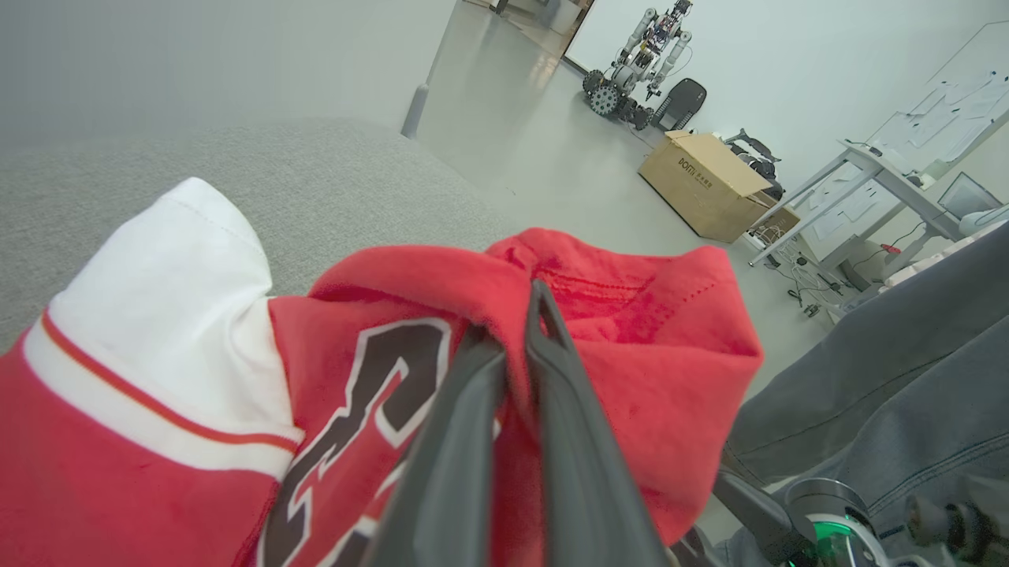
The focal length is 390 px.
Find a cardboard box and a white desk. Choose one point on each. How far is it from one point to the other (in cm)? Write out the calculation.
Cardboard box: pixel (705, 185), depth ~ 196.8 cm
White desk: pixel (864, 158), depth ~ 186.5 cm
Offset across the image ~ 78.5 cm
Depth offset = 196.8 - 186.5 = 10.3 cm
Straight-line distance = sqrt(offset across the image**2 + depth offset**2) = sqrt(78.5**2 + 10.3**2) = 79.2 cm
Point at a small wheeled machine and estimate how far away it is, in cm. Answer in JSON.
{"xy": [631, 72], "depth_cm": 298.5}
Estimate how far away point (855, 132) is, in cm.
297.5
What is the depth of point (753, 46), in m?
3.085
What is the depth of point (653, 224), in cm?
183.2
